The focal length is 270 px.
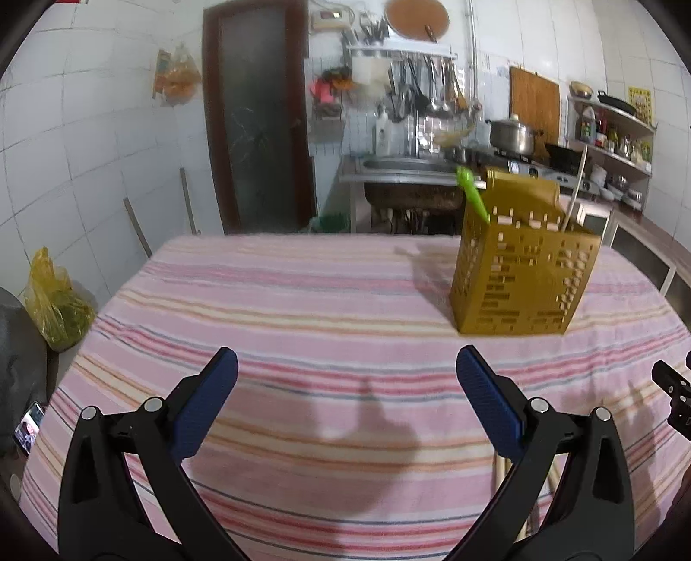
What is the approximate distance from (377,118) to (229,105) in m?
0.877

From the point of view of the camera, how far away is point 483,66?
3.389 ft

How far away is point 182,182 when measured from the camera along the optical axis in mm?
1440

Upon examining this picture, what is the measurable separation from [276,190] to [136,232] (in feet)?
2.865

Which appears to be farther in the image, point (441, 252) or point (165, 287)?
point (441, 252)

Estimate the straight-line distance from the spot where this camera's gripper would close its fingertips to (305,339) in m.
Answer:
0.142

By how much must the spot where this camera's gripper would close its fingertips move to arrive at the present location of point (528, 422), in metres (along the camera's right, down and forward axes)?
(0.056, 0.010, -0.073)

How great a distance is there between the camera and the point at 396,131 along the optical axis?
127.0cm

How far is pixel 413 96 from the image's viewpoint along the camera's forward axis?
1090 mm

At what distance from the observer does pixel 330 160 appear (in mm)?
1421

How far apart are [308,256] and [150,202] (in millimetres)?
1322

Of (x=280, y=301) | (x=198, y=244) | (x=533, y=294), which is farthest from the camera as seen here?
(x=198, y=244)

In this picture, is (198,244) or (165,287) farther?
(198,244)

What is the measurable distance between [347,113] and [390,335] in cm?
137.6

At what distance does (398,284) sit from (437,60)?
1.429 meters

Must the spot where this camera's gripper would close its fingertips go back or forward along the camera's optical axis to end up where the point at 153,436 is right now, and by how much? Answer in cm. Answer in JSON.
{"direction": "back", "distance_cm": 8.3}

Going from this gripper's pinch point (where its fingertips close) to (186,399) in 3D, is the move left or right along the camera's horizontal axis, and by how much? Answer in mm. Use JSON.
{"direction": "left", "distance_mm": 50}

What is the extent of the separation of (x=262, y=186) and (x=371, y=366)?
5.055ft

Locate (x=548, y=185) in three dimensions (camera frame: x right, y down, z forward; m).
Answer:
(0.240, -0.106, 0.235)

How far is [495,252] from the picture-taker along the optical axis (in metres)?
0.213

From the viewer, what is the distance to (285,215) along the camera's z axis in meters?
1.637

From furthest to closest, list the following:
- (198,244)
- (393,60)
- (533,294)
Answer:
(393,60) > (198,244) > (533,294)

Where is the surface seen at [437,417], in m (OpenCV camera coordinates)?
(0.075, 0.116, 0.187)

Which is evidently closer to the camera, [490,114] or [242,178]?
[490,114]

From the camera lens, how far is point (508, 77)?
1.051 m

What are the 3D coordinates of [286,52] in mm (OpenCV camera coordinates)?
(-324, -1238, 1067)

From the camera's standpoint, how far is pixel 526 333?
0.822 feet
